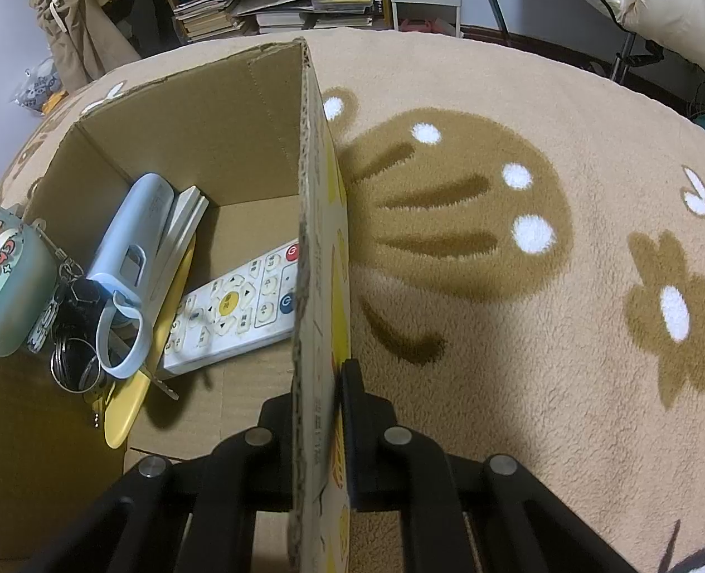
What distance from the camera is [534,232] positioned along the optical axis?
0.19 m

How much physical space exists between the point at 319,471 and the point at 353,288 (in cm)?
12.1

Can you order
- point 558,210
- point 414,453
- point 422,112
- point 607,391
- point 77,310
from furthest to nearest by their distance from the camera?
1. point 422,112
2. point 558,210
3. point 607,391
4. point 77,310
5. point 414,453

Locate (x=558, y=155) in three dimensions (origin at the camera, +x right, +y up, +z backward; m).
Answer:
(0.159, 0.098, -0.214)

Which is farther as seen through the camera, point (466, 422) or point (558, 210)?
point (558, 210)

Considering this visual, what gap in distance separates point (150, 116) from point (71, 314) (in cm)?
11.1

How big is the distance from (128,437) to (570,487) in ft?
0.82

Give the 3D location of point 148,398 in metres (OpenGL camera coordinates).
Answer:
(-0.119, -0.067, -0.170)

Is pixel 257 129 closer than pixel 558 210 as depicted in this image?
Yes

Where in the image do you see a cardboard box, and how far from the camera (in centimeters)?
[214,134], 16.4 centimeters

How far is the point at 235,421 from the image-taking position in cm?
16.2

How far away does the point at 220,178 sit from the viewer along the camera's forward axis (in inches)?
7.76

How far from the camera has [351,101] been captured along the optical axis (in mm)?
256

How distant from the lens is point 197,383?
6.77 inches

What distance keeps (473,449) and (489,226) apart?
0.412 feet

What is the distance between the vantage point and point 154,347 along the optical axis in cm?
14.2

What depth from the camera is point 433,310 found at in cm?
17.7

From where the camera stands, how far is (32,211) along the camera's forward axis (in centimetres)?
11.3
